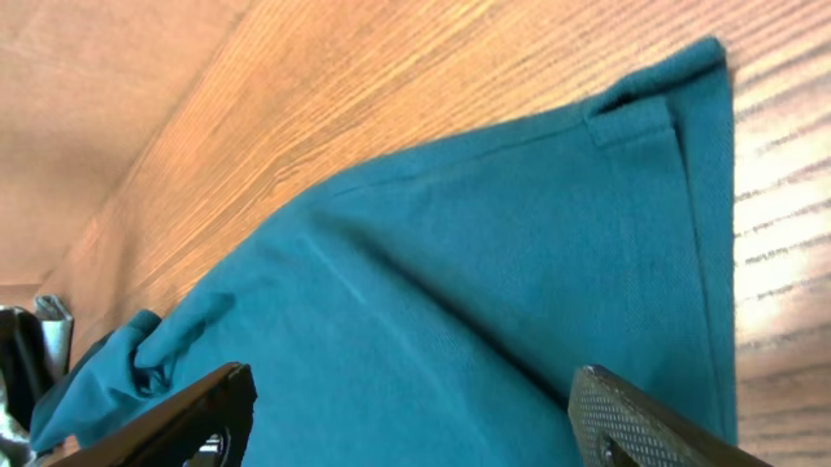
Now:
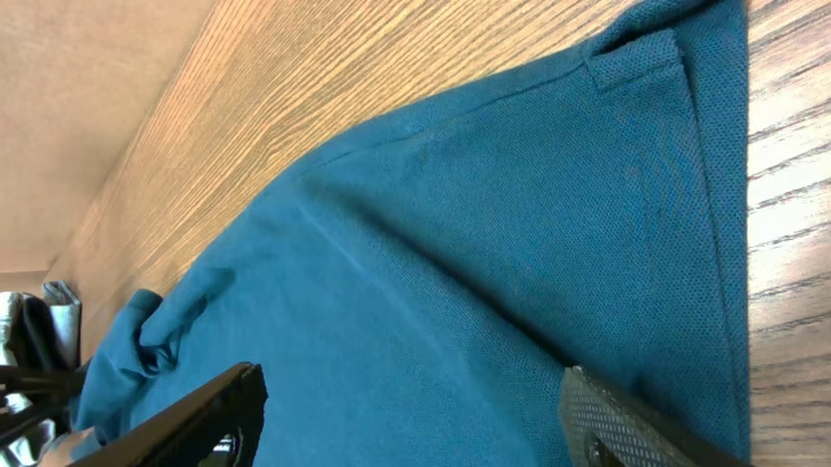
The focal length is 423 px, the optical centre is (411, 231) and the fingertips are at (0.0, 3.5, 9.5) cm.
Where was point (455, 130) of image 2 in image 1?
[460, 174]
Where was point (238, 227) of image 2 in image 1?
[242, 253]
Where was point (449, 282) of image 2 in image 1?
[451, 319]
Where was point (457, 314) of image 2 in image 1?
[458, 352]
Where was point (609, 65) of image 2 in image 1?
[607, 125]
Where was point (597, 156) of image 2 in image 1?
[595, 207]
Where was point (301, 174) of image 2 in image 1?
[308, 205]
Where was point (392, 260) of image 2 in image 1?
[396, 294]
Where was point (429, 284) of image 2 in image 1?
[431, 321]
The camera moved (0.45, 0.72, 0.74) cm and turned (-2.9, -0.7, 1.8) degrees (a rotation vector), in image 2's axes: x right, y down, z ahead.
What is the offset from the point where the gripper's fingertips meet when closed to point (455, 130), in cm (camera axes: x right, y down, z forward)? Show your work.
In image 1: (460, 174)
Lens distortion: small
Corrected for the turn = (460, 174) rotated by (2.9, 0.7, -1.8) degrees = (464, 150)
Shift in y = 150 - 130 = 20 px
Pixels from centre = 150 - 231 = -81 px
Depth = (focal length · move down - pixels from centre · move ahead) / shift = (423 · 0.72 - (-81) · 0.74) / 20 = (304.56 - (-59.94)) / 20 = 364.5 / 20 = 18.2 cm
Right of the camera = (x - centre x) · depth / focal length = (455 - 411) · 18.2 / 423 = 1.9 cm
Down from the camera = (y - centre y) · depth / focal length = (130 - 231) · 18.2 / 423 = -4.3 cm
From the fingertips = (right, down, depth) - fingertips = (1.9, -4.3, 18.2) - (0.0, 3.5, 9.5) = (1.9, -7.8, 8.7) cm
Between the fingers? no
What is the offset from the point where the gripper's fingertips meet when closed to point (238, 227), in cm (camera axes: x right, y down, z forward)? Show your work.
In image 1: (242, 253)
Lens distortion: small
Corrected for the turn = (242, 253) rotated by (2.9, 0.7, -1.8) degrees = (249, 237)
Shift in x = 249 - 238 = 11 px
Pixels from centre = 249 - 411 = -162 px
Depth = (focal length · move right - pixels from centre · move ahead) / shift = (423 · 0.45 - (-162) · 0.74) / 11 = (190.35 - (-119.88)) / 11 = 310.23 / 11 = 28.2 cm
Right of the camera = (x - centre x) · depth / focal length = (238 - 411) · 28.2 / 423 = -11.5 cm
Down from the camera = (y - centre y) · depth / focal length = (227 - 231) · 28.2 / 423 = -0.3 cm
From the fingertips = (right, down, depth) - fingertips = (-11.5, -0.3, 28.2) - (0.0, 3.5, 9.5) = (-11.5, -3.8, 18.7) cm
Between the fingers? no
